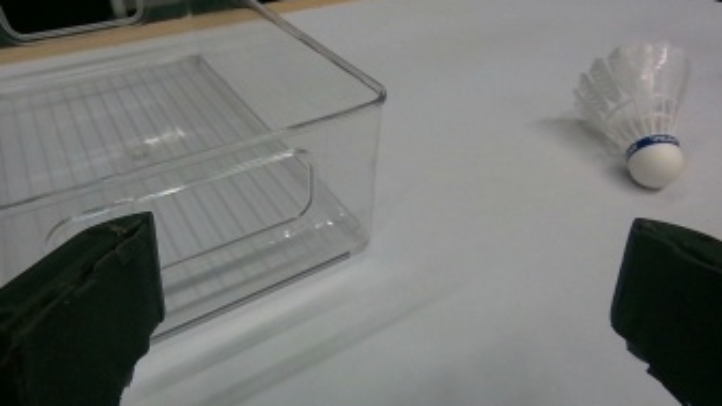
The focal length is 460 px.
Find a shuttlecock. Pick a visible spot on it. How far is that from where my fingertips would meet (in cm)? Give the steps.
Where the fingertips would meet: pixel (386, 242), depth ≈ 11.2 cm
Shuttlecock: pixel (641, 112), depth ≈ 25.7 cm
Forward = object depth - fingertip depth = 25.7 - 11.2 = 14.5 cm
Right of the fingertips ≈ 15.8 cm
Down from the fingertips ≈ -6.4 cm
Straight-line distance = √(forward² + right² + down²) = √(14.5² + 15.8² + (-6.4)²) = 22.4 cm
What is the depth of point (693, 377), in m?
0.072
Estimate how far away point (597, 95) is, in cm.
27.8
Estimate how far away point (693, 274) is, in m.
0.071
